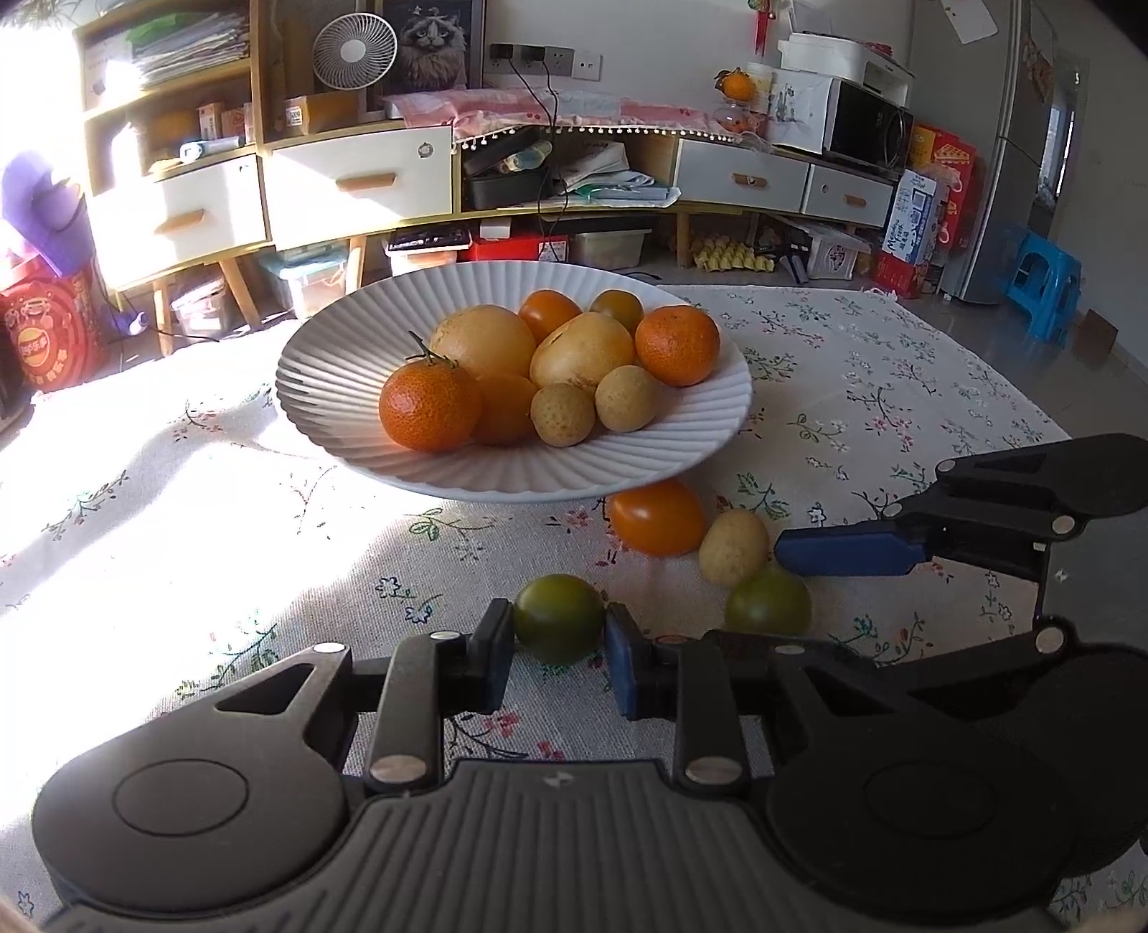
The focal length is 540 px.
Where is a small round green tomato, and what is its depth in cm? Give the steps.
Location: (558, 619)
Edges: (560, 574), (560, 666)
Apparent size = 666 - 574 = 92 px
Actual size ≈ 2.5 cm
Depth = focal length × actual size / apparent size = 540 × 2.5 / 92 = 14.7 cm
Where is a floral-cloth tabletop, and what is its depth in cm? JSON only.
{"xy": [216, 560], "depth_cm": 16.6}
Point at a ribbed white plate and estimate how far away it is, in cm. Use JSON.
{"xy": [323, 402], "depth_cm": 19.7}
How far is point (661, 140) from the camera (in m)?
1.056
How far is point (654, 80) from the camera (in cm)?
113.1
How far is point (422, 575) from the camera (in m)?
0.175
